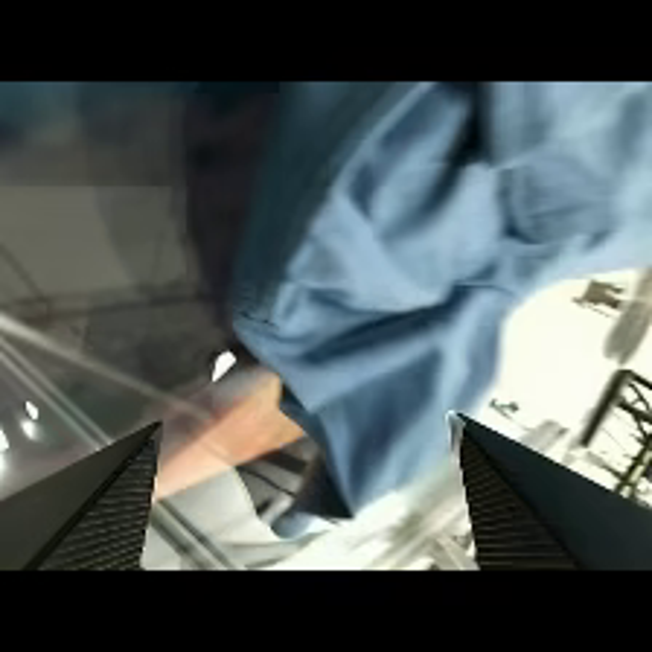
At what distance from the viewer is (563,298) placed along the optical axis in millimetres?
585

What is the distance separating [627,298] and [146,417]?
26.49 inches

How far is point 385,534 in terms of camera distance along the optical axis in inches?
20.41

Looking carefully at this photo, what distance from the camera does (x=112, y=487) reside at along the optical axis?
0.10 m

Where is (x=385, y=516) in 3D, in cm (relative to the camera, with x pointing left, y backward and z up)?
(-5.8, -49.6, -12.7)

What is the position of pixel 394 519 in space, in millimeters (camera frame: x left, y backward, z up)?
(-67, -517, -135)

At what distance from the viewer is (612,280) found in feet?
2.26

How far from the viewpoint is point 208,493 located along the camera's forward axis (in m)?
0.32

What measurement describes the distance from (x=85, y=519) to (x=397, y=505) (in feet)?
1.41

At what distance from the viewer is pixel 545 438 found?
0.83 meters

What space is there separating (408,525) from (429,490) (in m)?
0.04

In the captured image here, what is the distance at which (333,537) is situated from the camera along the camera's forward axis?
0.44 m

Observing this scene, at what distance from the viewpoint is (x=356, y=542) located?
47.2cm

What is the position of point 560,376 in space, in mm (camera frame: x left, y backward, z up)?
(-267, -728, -41)

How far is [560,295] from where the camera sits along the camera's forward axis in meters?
0.57
